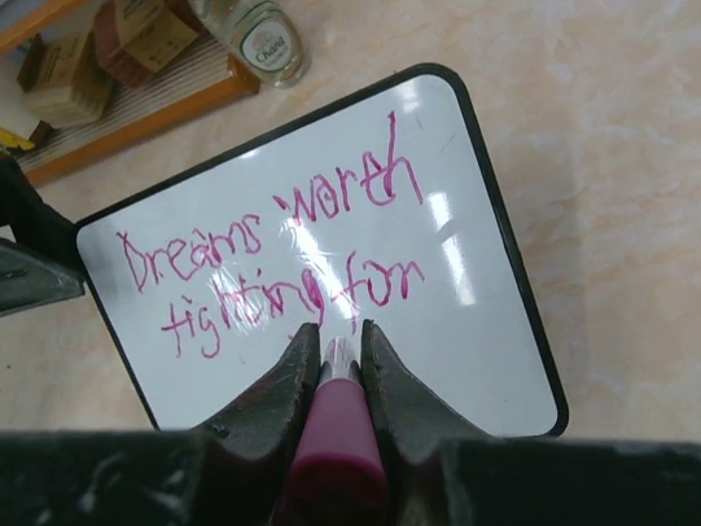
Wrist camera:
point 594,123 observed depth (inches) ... 13.7
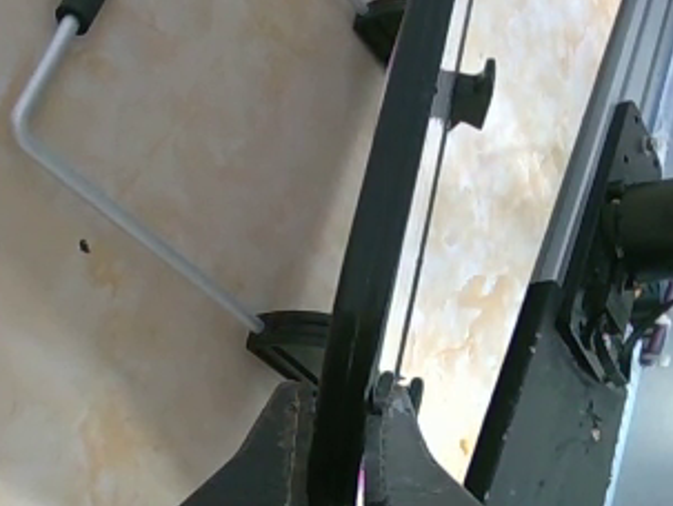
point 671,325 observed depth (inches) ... 25.3
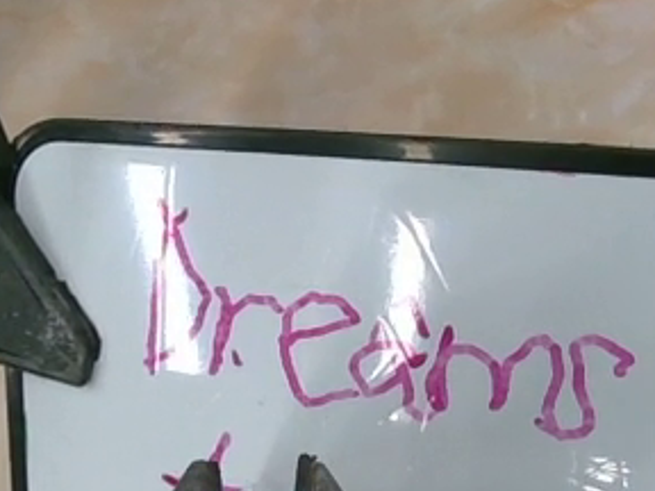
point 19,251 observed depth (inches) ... 9.0
